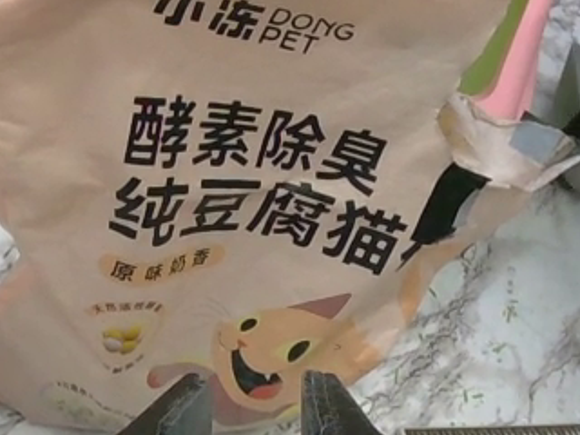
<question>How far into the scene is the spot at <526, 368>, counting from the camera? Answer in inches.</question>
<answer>19</answer>
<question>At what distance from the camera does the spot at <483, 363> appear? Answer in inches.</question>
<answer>19</answer>
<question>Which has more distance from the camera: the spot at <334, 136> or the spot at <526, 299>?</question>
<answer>spot at <526, 299></answer>
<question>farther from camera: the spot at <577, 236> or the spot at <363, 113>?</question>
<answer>spot at <577, 236></answer>
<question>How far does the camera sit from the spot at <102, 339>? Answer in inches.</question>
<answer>10</answer>
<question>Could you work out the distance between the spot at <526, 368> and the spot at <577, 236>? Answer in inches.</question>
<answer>6</answer>
